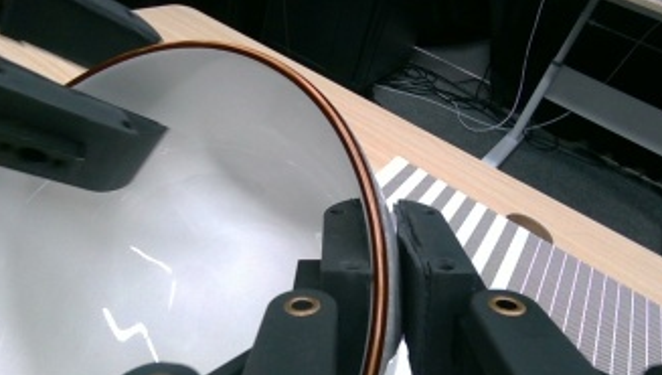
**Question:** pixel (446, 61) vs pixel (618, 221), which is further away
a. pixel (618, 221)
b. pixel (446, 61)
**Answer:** b. pixel (446, 61)

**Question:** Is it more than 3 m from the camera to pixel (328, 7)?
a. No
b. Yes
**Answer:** a. No

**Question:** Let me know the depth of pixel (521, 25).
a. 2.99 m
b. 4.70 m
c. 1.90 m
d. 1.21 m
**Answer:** c. 1.90 m

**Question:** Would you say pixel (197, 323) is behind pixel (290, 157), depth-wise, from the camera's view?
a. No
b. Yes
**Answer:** b. Yes

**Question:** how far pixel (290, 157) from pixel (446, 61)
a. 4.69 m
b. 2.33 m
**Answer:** b. 2.33 m

